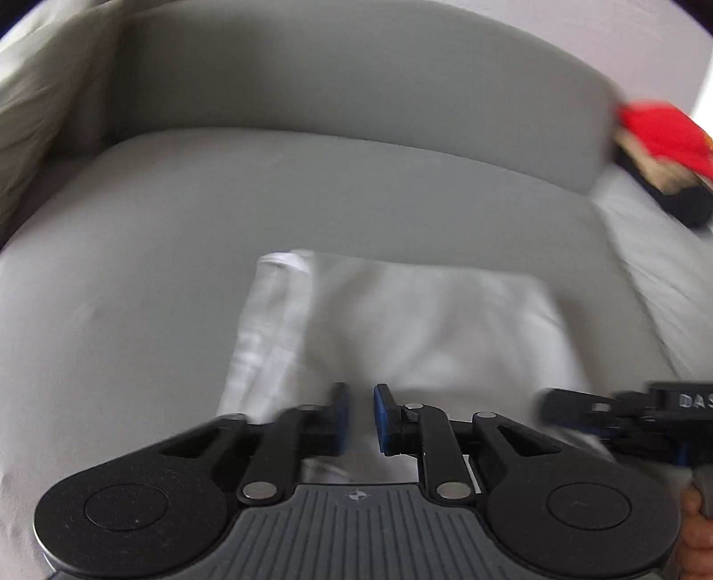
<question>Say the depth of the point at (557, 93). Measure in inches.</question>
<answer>16.0</answer>
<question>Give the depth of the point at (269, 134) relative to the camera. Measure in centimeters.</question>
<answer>45.4</answer>
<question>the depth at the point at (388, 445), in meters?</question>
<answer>0.103</answer>
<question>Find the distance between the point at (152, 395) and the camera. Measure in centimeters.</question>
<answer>18.4</answer>
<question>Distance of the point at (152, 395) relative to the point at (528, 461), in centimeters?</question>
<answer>21.3</answer>
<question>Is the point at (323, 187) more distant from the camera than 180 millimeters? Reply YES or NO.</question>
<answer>YES</answer>
